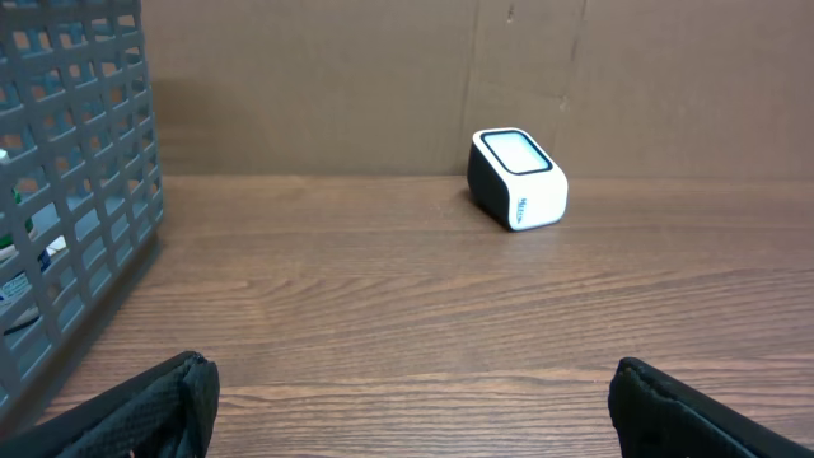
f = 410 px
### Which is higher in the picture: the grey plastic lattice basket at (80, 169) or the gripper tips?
The grey plastic lattice basket at (80, 169) is higher in the picture.

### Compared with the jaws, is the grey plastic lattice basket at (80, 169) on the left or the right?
I'd say left.

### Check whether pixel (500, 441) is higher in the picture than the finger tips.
No.

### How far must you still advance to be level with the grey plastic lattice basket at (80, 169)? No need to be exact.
7 in or so.

